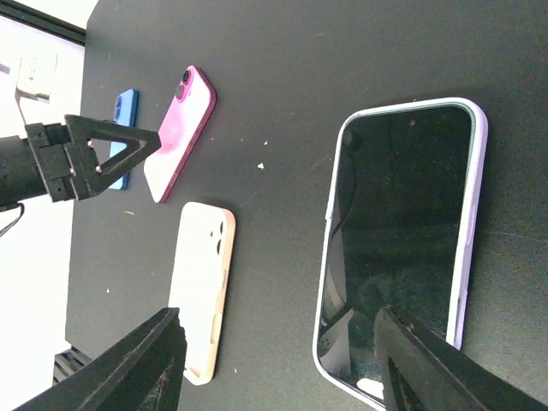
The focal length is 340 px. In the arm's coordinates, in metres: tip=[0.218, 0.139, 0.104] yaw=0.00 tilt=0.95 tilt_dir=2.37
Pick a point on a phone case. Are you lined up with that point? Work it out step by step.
Phone case: at (208, 226)
Spot straight below the gripper: (412, 297)
Offset right in the picture ≈ -0.185 m
Offset up in the picture ≈ 0.047 m
Picture right, in the arm's axes = (cos(yaw), sin(yaw)) = (cos(0.00), sin(0.00)) = (1.000, 0.000)
Picture up, in the arm's axes = (-sin(yaw), cos(yaw)) = (0.000, 1.000)
Move = offset right × picture right + offset up × picture up = -0.185 × (1.000, 0.000) + 0.047 × (0.000, 1.000) = (-0.185, 0.047) m
Goal = tip + move = (0.218, 0.139) + (-0.185, 0.047) = (0.033, 0.186) m
Length of the move = √((-0.185)² + 0.047²) = 0.191 m
Lined up (within 0.02 m)? 0.191 ≥ 0.02, so no
